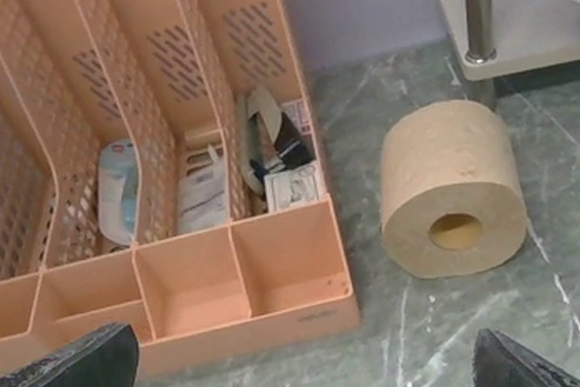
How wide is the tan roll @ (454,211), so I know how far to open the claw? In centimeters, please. The true width of the tan roll @ (454,211) is 10.7 centimeters.
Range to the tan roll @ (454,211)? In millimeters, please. Relative to the camera, the tan roll @ (454,211) sits at a depth of 495 millimeters.
